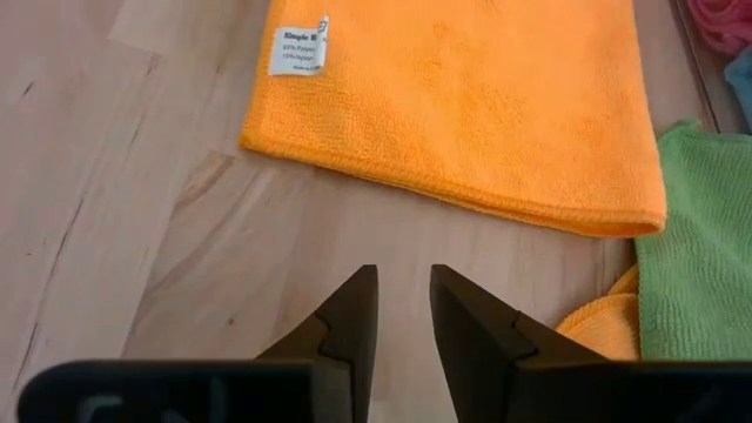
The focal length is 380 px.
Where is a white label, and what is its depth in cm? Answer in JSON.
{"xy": [299, 45], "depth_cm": 15.7}
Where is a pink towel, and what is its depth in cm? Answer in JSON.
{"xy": [722, 24], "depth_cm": 22.4}
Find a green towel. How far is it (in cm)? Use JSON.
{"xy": [696, 257], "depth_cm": 16.9}
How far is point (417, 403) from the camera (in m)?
0.143
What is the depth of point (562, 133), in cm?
18.2
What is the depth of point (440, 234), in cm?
16.4
